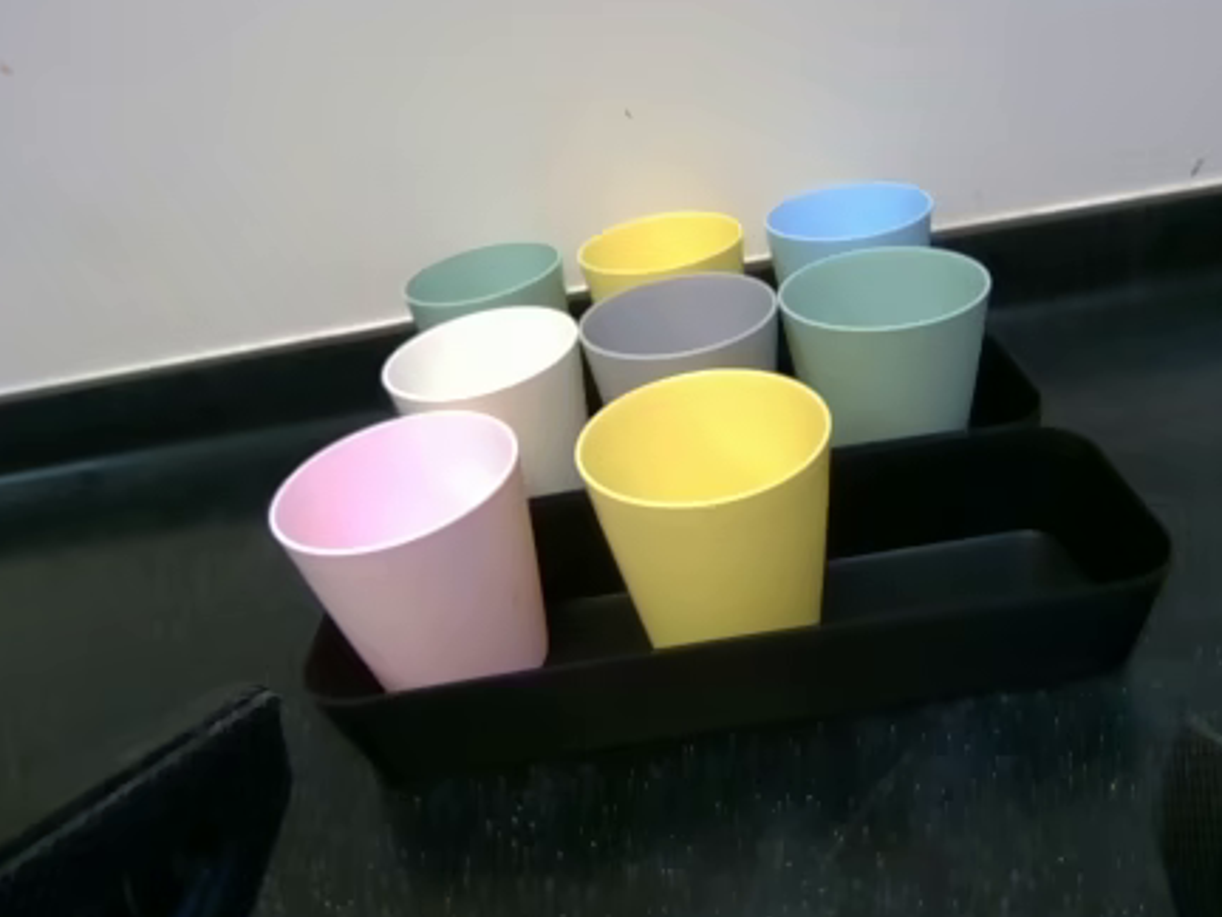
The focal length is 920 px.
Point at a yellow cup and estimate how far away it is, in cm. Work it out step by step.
Pixel: (702, 457)
Endpoints: (694, 375), (734, 635)
Apparent span = √((734 − 694)² + (635 − 375)²) = 263 px
Physical span ≈ 8.9 cm
Depth = focal length × physical span / apparent span = 920 × 8.9 / 263 = 31.1 cm
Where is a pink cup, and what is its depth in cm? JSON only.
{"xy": [400, 510], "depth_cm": 31.8}
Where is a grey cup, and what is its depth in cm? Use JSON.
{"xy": [677, 326], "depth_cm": 39.3}
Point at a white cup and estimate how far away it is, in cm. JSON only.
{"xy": [527, 389], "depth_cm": 33.9}
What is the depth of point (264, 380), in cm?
52.3
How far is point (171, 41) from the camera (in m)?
0.45
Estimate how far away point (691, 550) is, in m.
0.26
